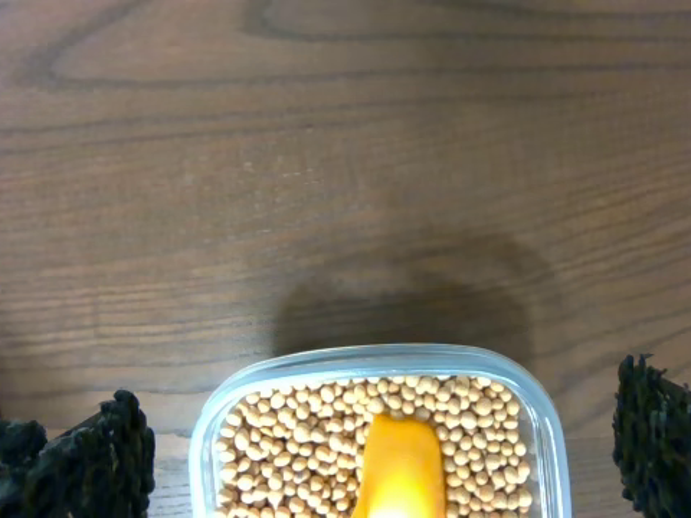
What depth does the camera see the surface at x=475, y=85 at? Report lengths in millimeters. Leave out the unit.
256

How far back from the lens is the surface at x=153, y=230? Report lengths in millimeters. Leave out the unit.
279

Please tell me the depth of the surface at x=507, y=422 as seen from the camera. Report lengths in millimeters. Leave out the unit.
206

